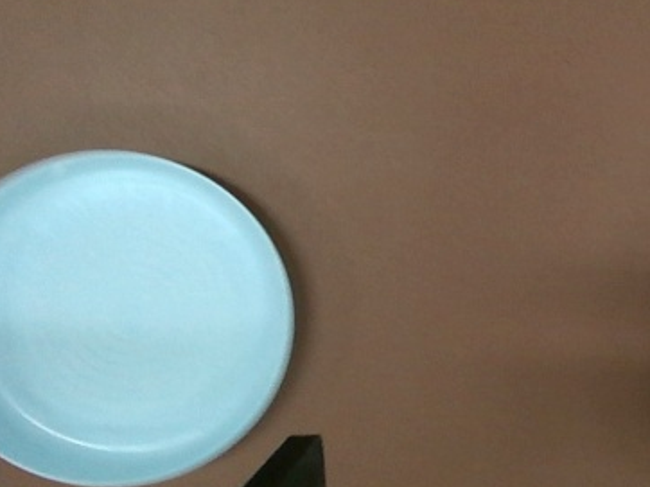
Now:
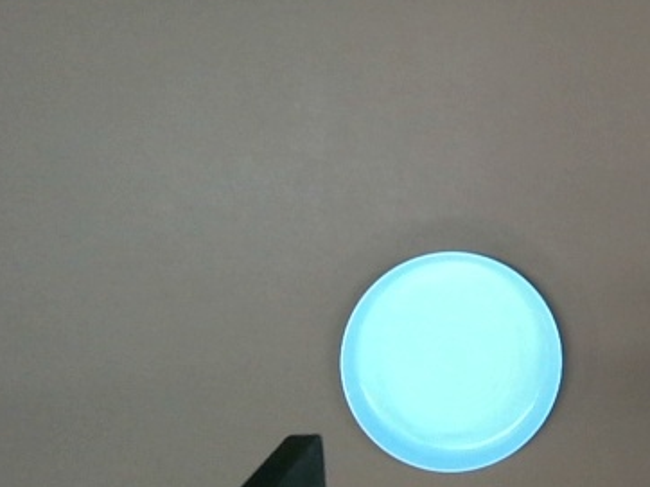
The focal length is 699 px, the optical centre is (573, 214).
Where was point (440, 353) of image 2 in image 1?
[107, 305]
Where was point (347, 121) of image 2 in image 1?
out of view
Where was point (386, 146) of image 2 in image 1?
out of view
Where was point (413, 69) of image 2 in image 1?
out of view
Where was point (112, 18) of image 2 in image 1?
out of view
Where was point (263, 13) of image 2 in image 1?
out of view
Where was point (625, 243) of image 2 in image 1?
[415, 179]
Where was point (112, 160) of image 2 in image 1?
out of view
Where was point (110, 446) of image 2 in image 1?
out of view
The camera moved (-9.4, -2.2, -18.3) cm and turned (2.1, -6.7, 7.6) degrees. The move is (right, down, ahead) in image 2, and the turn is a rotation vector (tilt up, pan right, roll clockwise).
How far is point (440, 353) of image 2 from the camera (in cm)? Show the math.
Same point in image 1: (107, 305)
Lens distortion: small
With the camera's turn undone = (107, 305) rotated by (-2.1, 6.7, -7.6) degrees = (231, 377)
Disparity in x = 231 - 440 = -209 px
Pixels from centre = 231 - 573 = -342 px
Depth = (focal length * move right - pixels from centre * move ahead) / disparity = (699 * (-9.4) - (-342) * (-18.3)) / (-209) = (-6570.6 - 6258.6) / (-209) = -12829.2 / (-209) = 61.4 cm
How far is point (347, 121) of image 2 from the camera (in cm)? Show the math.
Same point in image 1: out of view, so can't triangulate
Depth ~ 60.5 cm
